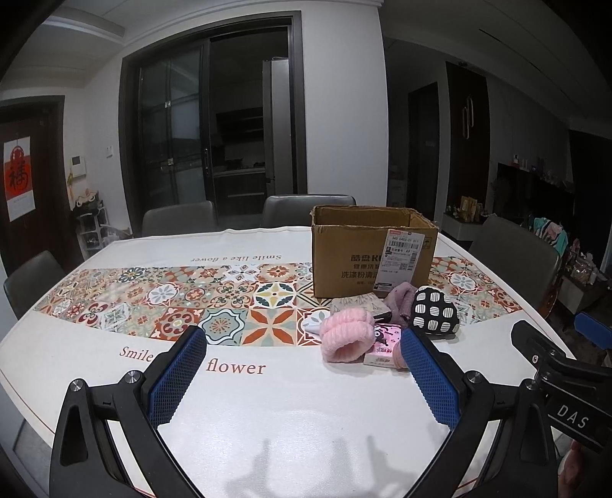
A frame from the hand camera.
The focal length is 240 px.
Q1. Range to pixel (222, 176)?
1: 186 cm
2: 331 cm
A1. 2

Q2. distance pixel (155, 303) and pixel (339, 70)
1: 747 cm
2: 169 cm
3: 355 cm
4: 80 cm
A2. 2

Q3. I'd like the distance from the camera to pixel (473, 105).
1: 60 cm
2: 176 cm
3: 302 cm
4: 103 cm
A3. 2

Q4. For this image, determine the depth of pixel (339, 70).
1: 326 cm
2: 198 cm
3: 121 cm
A4. 3

Q5. What's the distance between pixel (490, 158) and pixel (466, 146)?
1: 45 cm
2: 68 cm
A5. 1

